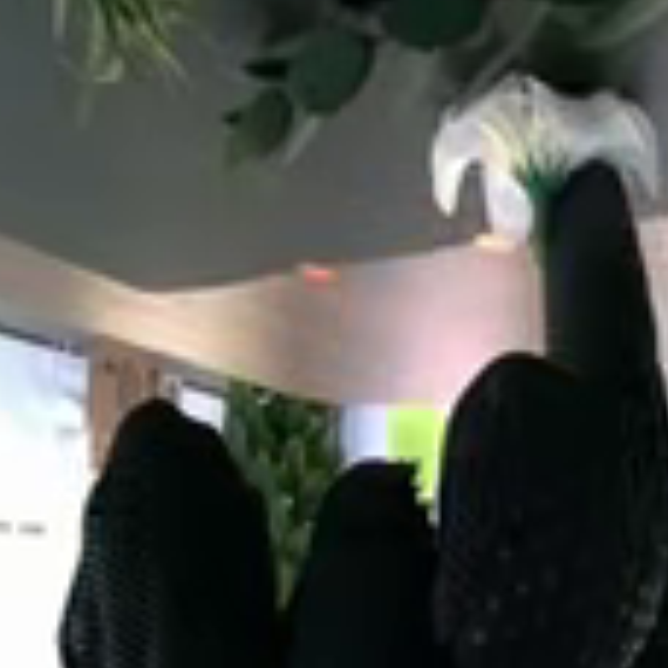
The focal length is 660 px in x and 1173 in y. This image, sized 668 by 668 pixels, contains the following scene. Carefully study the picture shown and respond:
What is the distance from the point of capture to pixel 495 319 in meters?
0.289

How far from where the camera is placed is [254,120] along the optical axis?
0.466 ft

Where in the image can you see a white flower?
[530, 131]

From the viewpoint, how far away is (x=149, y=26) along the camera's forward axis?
11.9cm

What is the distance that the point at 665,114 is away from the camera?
0.413ft

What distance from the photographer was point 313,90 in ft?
0.419

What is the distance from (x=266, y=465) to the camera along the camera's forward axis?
7.378ft

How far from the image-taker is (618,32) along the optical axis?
0.094 metres
